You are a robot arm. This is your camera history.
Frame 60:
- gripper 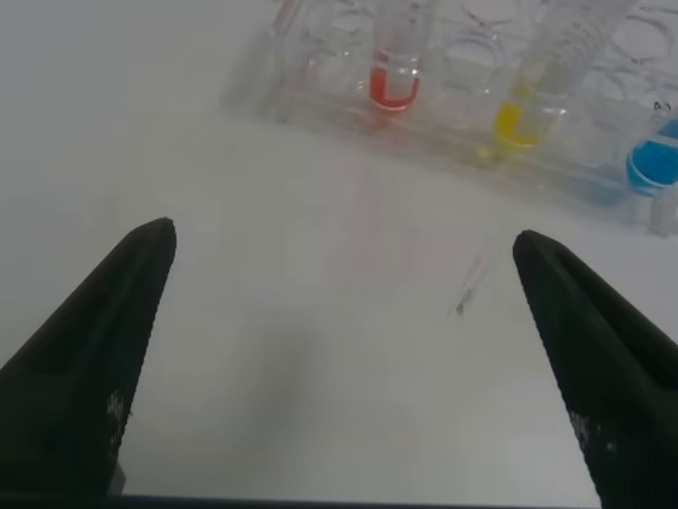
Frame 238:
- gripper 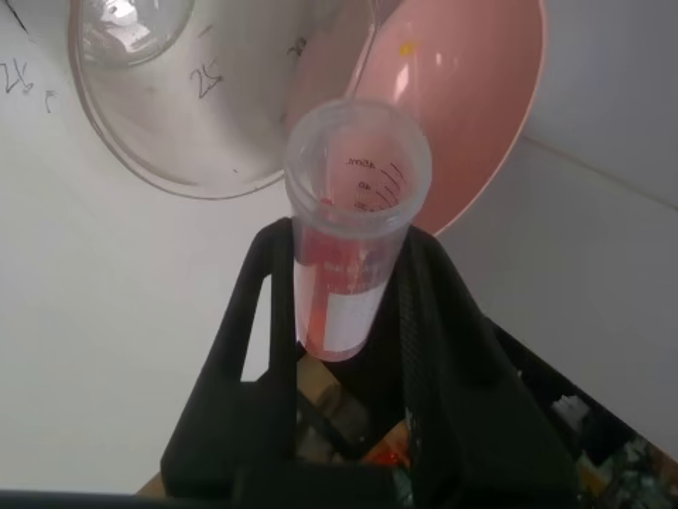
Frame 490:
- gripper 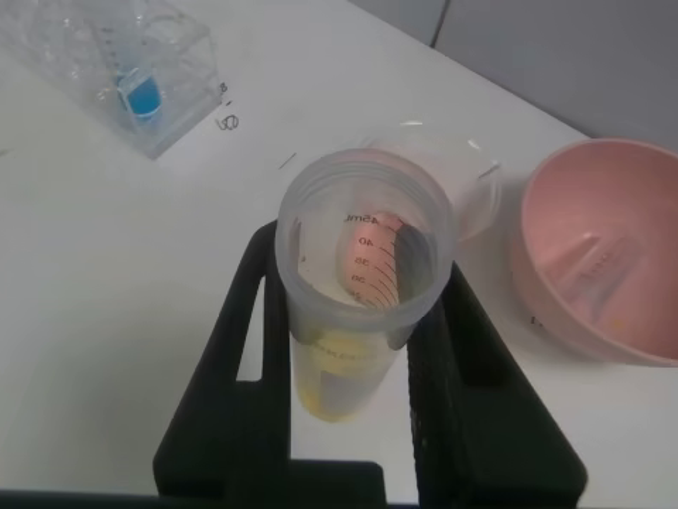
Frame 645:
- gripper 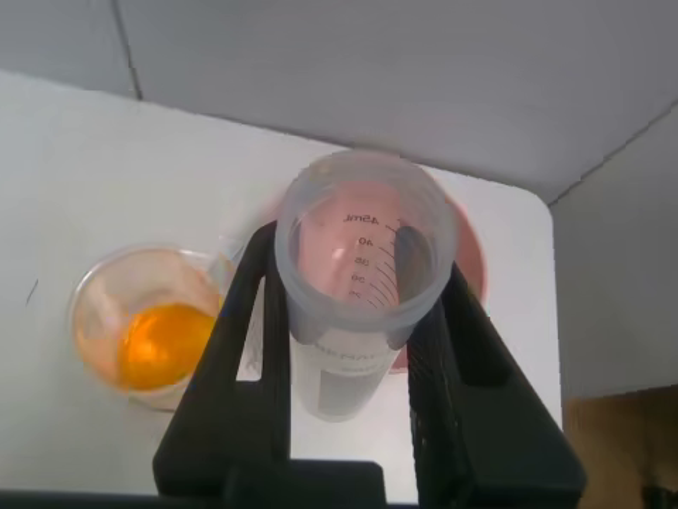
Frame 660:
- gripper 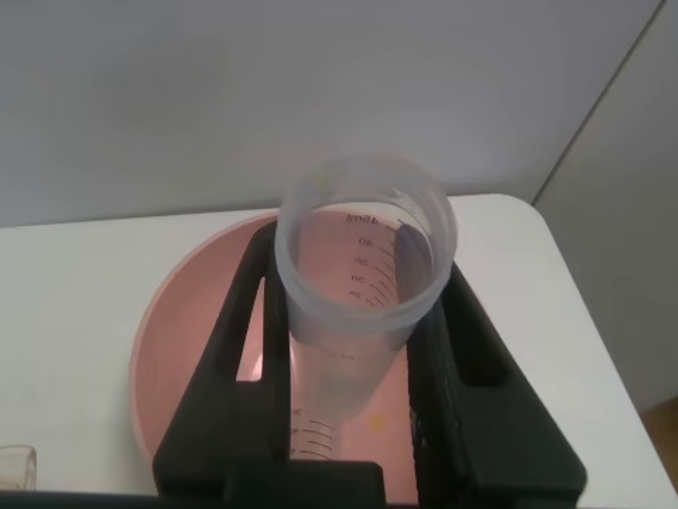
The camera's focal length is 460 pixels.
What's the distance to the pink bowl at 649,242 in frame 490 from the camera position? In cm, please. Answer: 33.7 centimetres
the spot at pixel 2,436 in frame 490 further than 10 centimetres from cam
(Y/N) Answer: Y
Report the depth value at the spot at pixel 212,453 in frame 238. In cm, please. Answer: 6.8 centimetres
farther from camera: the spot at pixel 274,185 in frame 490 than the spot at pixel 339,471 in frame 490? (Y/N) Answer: Y
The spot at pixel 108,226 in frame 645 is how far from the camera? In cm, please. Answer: 34.5 centimetres
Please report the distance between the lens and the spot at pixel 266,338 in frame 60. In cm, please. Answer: 24.0 centimetres
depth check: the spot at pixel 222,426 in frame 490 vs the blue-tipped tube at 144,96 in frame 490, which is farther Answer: the blue-tipped tube at 144,96 in frame 490
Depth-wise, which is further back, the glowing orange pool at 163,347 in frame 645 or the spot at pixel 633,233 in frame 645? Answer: the spot at pixel 633,233 in frame 645
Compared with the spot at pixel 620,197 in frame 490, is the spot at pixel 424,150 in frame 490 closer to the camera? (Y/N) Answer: N
